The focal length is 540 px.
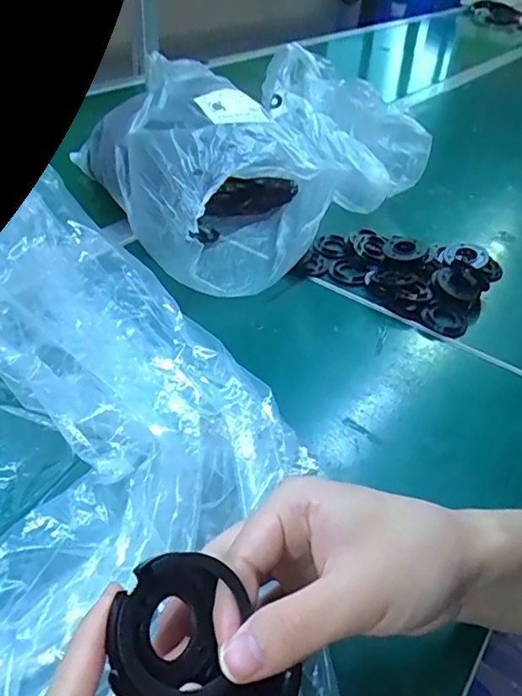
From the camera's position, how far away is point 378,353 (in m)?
0.467

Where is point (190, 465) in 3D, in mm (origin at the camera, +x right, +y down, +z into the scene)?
(-41, 68, 312)

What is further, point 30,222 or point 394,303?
point 394,303

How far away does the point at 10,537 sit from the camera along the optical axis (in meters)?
0.301

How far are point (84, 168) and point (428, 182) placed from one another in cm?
44.1

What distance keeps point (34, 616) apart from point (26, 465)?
0.329ft

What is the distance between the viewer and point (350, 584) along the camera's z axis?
0.205m

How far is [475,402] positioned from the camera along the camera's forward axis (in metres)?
0.432

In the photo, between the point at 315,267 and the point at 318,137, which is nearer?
the point at 315,267

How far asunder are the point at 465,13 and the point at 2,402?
1.715 meters

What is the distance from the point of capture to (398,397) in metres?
0.425

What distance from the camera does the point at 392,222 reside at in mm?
686

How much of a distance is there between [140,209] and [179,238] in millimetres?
79

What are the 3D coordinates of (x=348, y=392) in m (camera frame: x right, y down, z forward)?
(0.069, 0.035, 0.428)

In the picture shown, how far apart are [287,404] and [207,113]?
0.307 metres

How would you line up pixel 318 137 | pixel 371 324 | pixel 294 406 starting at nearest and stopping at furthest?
1. pixel 294 406
2. pixel 371 324
3. pixel 318 137

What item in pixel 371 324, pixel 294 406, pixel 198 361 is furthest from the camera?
pixel 371 324

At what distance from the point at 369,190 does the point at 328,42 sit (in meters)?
1.990

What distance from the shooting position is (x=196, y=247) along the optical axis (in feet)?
1.539

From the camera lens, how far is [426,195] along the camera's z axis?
68.8 cm

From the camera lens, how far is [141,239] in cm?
53.9

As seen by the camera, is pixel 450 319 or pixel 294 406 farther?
pixel 450 319

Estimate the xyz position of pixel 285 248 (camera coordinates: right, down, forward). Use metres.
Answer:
(0.024, -0.099, 0.543)
